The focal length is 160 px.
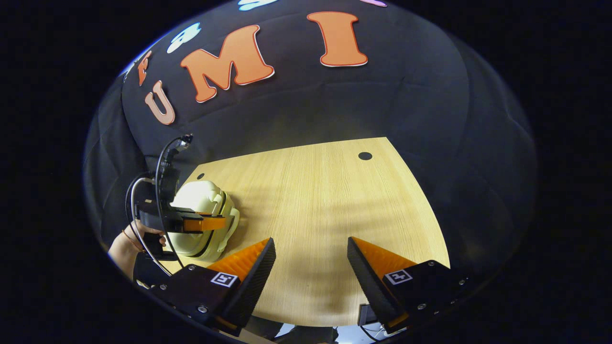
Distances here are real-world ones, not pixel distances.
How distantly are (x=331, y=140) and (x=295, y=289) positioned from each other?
65.2cm

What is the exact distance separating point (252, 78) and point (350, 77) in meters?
0.35

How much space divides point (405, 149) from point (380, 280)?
2.429 feet

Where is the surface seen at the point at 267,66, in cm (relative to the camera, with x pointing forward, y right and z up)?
(38.1, -13.4, 42.5)

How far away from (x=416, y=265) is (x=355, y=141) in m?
0.67

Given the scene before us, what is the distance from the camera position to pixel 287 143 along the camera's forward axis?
27.48 inches

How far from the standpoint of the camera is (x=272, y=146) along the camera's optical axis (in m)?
0.71

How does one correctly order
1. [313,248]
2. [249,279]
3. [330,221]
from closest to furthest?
[249,279], [313,248], [330,221]

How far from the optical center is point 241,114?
55.1 cm

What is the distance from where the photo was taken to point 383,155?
560mm

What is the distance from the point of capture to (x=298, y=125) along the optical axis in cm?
61.2

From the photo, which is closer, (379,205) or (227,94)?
(379,205)

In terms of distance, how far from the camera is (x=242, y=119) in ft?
1.87

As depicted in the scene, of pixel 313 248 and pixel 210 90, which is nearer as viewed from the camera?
pixel 313 248

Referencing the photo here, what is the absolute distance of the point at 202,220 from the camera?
239mm

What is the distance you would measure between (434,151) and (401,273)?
0.73 metres

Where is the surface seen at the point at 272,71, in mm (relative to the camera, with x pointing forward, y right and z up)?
(399, -115, 409)

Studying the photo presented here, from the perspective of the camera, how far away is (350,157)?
1.922 feet

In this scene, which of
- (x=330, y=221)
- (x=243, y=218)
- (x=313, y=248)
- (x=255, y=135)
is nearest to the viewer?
(x=313, y=248)

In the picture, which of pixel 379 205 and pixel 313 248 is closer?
pixel 313 248

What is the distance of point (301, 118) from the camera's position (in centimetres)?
58.1

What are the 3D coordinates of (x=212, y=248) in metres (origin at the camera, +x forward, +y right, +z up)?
(0.303, -0.245, -0.214)

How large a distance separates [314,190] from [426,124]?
581mm
